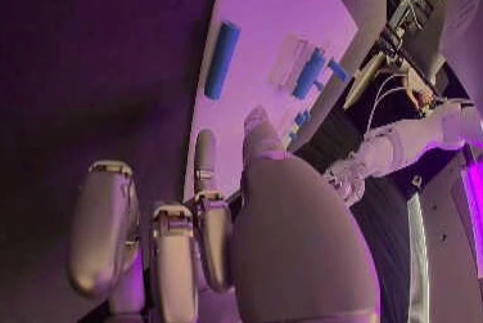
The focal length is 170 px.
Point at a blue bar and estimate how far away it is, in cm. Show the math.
Pixel: (222, 61)
Opposite edges: (209, 97), (231, 23)
Apparent size = sqrt((231 - 209)**2 + (97 - 23)**2) = 77 px
Actual size ~ 4.9 cm
Distance = focal length * actual size / apparent size = 170 * 4.9 / 77 = 10.8 cm
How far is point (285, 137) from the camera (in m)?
0.415
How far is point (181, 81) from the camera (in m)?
0.125
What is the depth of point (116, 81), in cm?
8.6
